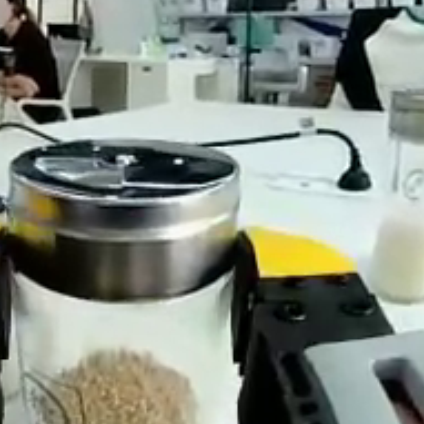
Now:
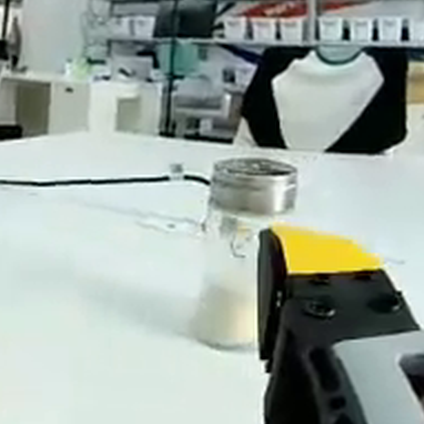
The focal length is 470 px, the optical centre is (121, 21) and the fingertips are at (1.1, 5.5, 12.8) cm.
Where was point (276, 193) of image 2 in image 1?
out of view
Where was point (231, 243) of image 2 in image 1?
[405, 183]
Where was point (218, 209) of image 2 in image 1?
[401, 140]
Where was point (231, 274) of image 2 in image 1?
[412, 217]
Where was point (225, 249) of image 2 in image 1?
[398, 192]
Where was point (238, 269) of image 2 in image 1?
[416, 212]
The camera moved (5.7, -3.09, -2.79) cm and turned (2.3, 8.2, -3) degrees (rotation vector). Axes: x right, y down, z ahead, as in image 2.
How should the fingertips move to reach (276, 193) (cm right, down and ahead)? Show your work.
In image 1: out of view, so can't triangulate
Depth by eye: about 24.4 cm
Right of the camera: about 8.8 cm
Down from the camera: about 9.8 cm
Offset = (right, down, depth) - fingertips = (8.8, 9.8, 24.4) - (1.1, 5.5, 12.8) = (7.7, 4.3, 11.6) cm
Would closing now pinch that exact spot? no
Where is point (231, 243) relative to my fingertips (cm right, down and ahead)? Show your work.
In image 1: (405, 183)
Lens distortion: too large to triangulate
Depth by eye: about 24.6 cm
Right of the camera: about 6.4 cm
Down from the camera: about 12.9 cm
Offset = (right, down, depth) - fingertips = (6.4, 12.9, 24.6) - (1.1, 5.5, 12.8) = (5.3, 7.4, 11.8) cm
Would closing now pinch that exact spot? no
